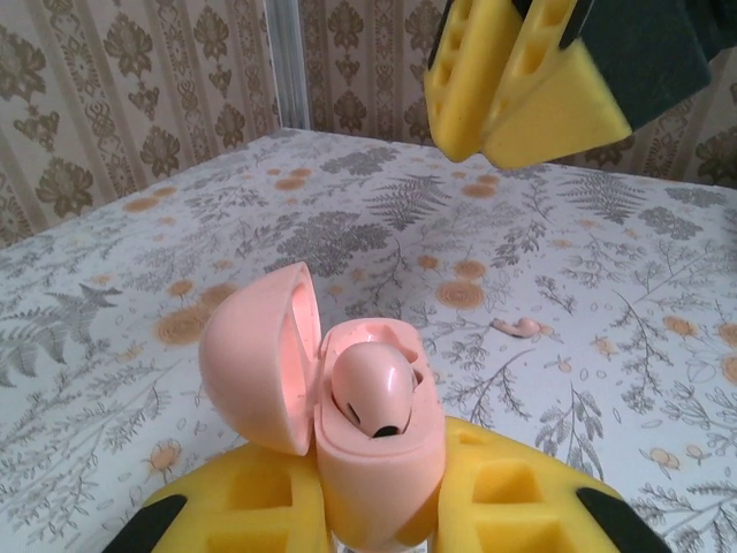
The true width of the earbud at (x=372, y=379) is 1.2 cm.
The lid lies at roughly 6.1 cm from the camera.
